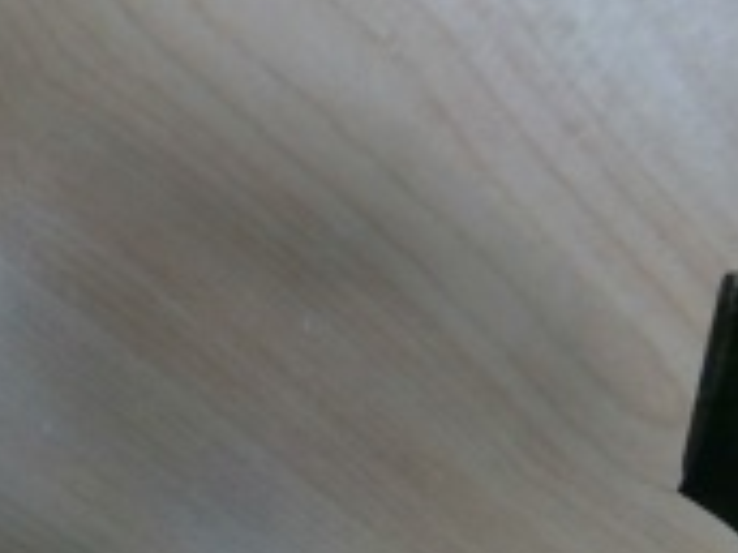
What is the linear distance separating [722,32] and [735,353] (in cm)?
5.8

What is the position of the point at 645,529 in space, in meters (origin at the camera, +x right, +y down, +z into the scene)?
(0.042, 0.040, 0.159)

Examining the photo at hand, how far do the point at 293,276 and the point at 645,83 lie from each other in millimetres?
53

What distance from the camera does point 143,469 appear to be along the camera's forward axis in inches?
5.39

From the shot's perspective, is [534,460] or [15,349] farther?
[534,460]

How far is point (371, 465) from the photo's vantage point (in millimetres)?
145

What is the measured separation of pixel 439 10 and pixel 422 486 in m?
0.071

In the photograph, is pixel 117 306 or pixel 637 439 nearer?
pixel 117 306

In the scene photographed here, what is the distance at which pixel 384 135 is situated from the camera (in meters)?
0.126

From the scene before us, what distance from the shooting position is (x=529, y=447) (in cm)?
14.9

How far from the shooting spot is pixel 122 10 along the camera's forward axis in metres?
0.113

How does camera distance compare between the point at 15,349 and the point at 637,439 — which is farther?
the point at 637,439

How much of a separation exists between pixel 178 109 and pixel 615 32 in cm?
5.7

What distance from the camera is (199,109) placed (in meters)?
0.119

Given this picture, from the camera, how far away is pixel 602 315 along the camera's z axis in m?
0.143

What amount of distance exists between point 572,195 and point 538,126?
0.011 metres

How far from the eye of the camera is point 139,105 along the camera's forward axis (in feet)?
0.386

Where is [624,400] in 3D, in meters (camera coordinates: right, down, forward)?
(0.037, 0.019, 0.149)

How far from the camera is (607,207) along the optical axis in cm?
13.7

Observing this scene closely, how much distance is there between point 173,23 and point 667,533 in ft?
0.365

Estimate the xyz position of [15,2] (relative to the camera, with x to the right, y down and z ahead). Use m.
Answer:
(-0.044, -0.034, 0.109)
